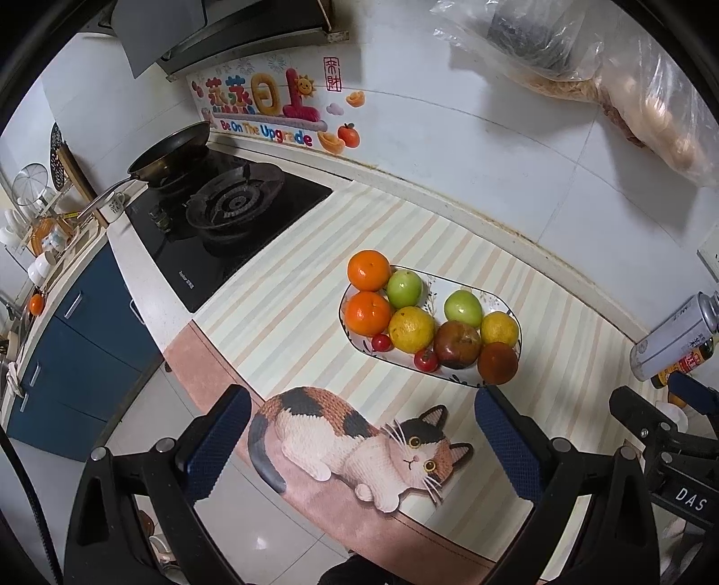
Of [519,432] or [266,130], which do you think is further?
[266,130]

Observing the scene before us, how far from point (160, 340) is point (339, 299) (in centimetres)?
35.6

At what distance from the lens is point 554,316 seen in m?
0.41

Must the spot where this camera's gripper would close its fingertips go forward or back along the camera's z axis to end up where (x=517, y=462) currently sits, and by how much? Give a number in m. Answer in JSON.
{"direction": "back", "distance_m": 0.059}

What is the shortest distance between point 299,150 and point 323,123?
5.33 inches

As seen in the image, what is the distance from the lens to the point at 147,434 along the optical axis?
3.327 ft

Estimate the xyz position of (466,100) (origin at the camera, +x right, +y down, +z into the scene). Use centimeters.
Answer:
(16.4, -32.0, 31.9)

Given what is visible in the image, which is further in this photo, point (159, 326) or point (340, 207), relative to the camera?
point (340, 207)

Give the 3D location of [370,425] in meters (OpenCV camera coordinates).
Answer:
(0.011, 0.159, 0.343)

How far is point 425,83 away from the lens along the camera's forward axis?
1.096ft

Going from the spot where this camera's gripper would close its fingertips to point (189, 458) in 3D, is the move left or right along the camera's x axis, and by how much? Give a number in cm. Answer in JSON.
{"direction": "left", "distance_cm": 5.2}

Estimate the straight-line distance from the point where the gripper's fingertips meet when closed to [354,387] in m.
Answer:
0.25

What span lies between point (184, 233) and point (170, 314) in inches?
9.27

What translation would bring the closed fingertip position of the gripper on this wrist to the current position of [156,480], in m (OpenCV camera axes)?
(-0.057, 0.014, -0.082)

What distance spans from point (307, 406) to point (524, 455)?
0.33 metres

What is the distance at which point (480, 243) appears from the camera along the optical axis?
496 millimetres

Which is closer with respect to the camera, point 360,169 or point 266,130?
point 360,169

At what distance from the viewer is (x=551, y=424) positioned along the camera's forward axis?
12.47 inches

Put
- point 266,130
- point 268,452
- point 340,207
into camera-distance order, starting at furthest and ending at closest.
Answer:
1. point 266,130
2. point 340,207
3. point 268,452

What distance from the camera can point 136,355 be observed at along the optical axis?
1.03 metres

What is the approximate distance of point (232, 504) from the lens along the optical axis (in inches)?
34.48

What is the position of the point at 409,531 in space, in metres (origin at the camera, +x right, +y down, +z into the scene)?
(0.061, 0.289, 0.263)

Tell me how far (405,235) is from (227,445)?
484 millimetres

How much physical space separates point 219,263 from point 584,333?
0.72 metres

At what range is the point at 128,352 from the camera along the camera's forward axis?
97.5cm

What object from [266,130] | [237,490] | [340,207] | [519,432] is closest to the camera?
[519,432]

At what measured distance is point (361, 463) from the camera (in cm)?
31.7
